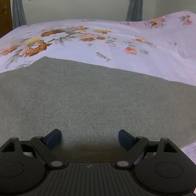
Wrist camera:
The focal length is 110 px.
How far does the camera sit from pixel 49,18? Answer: Around 133.4cm.
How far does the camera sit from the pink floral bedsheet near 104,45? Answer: Around 38.9cm.
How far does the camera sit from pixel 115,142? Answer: Around 14.8cm.
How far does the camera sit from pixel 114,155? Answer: Around 13.5cm.
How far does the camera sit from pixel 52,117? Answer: Around 16.0cm.
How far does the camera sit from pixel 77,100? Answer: Around 18.7cm.
